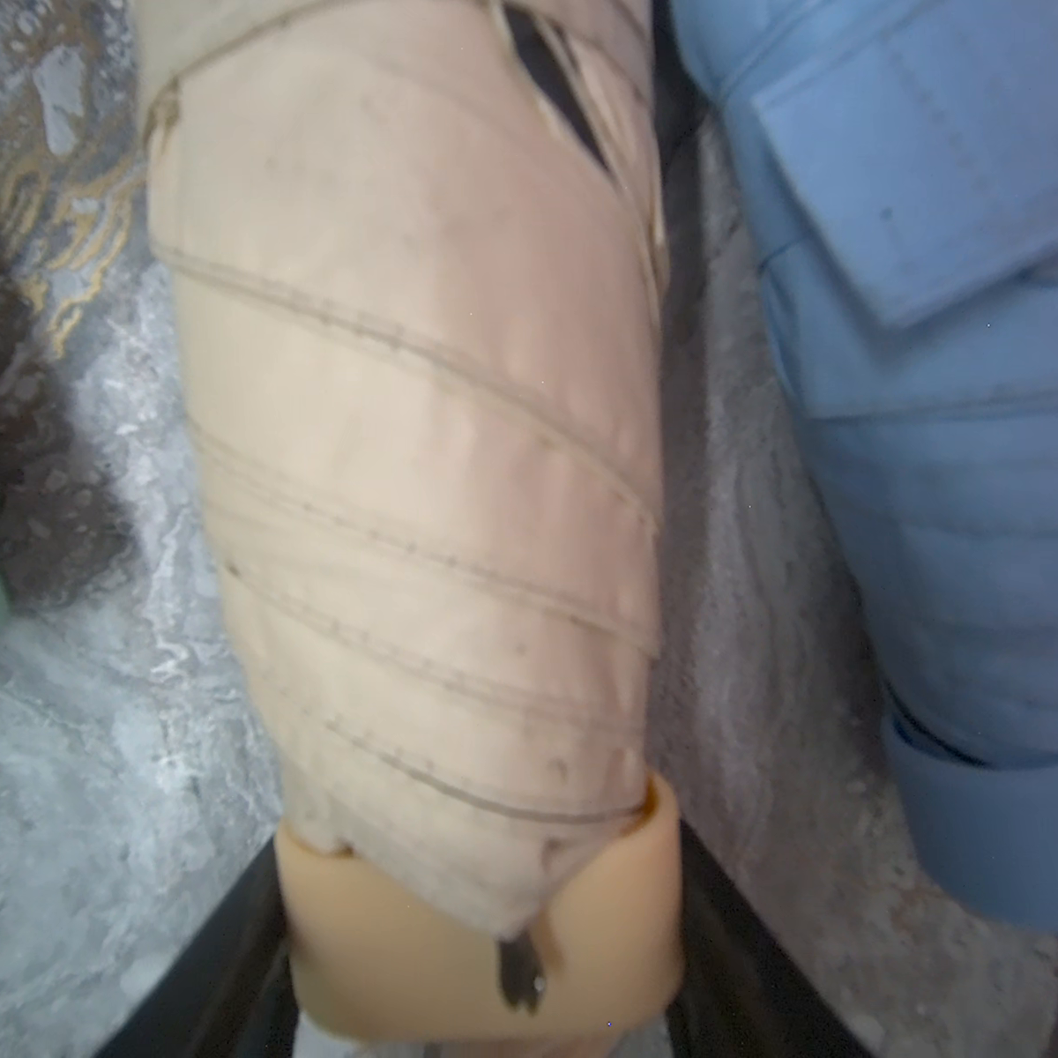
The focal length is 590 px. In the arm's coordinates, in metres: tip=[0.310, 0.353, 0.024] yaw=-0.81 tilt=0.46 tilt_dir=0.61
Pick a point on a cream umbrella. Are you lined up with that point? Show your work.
Cream umbrella: at (427, 437)
Where the gripper would land: (479, 857)
Offset right in the picture ≈ -0.007 m
Offset up in the picture ≈ 0.058 m
Picture right, in the arm's axes = (cos(yaw), sin(yaw)) = (cos(-0.81), sin(-0.81)) = (0.689, -0.724)
Picture up, in the arm's axes = (-sin(yaw), cos(yaw)) = (0.724, 0.689)
Move = offset right × picture right + offset up × picture up = -0.007 × (0.689, -0.724) + 0.058 × (0.724, 0.689) = (0.037, 0.045) m
New position = tip + move = (0.310, 0.353) + (0.037, 0.045) = (0.347, 0.398) m
Length of the move = √(0.037² + 0.045²) = 0.058 m
Lined up (within 0.02 m)? 0.058 ≥ 0.02, so no
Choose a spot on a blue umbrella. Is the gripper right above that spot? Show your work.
Blue umbrella: at (1004, 413)
Where the gripper would land: (479, 857)
Offset right in the picture ≈ 0.056 m
Offset up in the picture ≈ 0.061 m
Picture right, in the arm's axes = (cos(yaw), sin(yaw)) = (cos(-0.81), sin(-0.81)) = (0.689, -0.724)
Picture up, in the arm's axes = (-sin(yaw), cos(yaw)) = (0.724, 0.689)
Move = offset right × picture right + offset up × picture up = 0.056 × (0.689, -0.724) + 0.061 × (0.724, 0.689) = (0.083, 0.001) m
New position = tip + move = (0.310, 0.353) + (0.083, 0.001) = (0.393, 0.354) m
Length of the move = √(0.083² + 0.001²) = 0.083 m
Lined up (within 0.02 m)? 0.083 ≥ 0.02, so no
